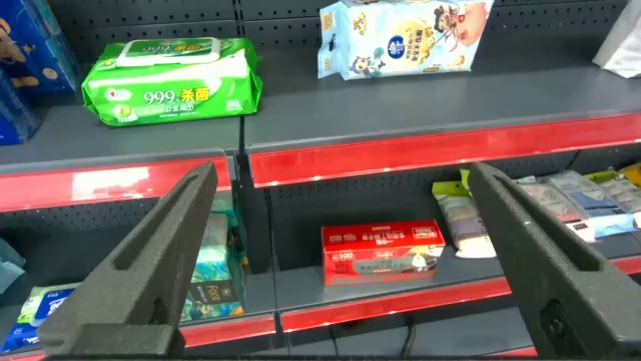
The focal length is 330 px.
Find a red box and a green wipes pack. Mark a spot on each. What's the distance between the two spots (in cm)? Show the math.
Red box: at (383, 251), depth ≈ 63.5 cm
Green wipes pack: at (170, 80), depth ≈ 38.7 cm
Difference in the image plane ≈ 38.9 cm
Depth difference = 63.5 − 38.7 = 24.8 cm
Distance = √(difference in the image plane² + depth difference²) = √(38.9² + 24.8²) = 46.1 cm
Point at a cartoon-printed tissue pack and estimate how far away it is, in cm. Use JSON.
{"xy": [401, 38], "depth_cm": 46.3}
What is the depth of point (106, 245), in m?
0.798
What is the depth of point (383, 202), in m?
0.882
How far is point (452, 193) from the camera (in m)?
0.858
